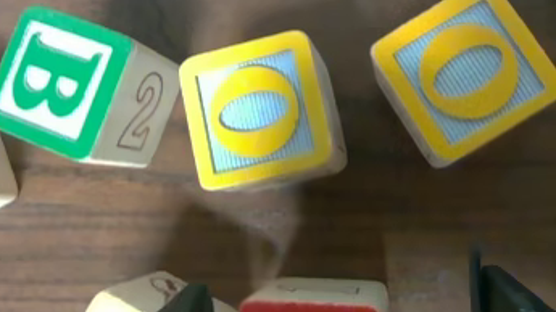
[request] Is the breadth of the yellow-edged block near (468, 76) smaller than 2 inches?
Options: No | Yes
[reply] Yes
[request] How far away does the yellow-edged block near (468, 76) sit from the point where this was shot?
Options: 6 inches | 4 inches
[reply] 4 inches
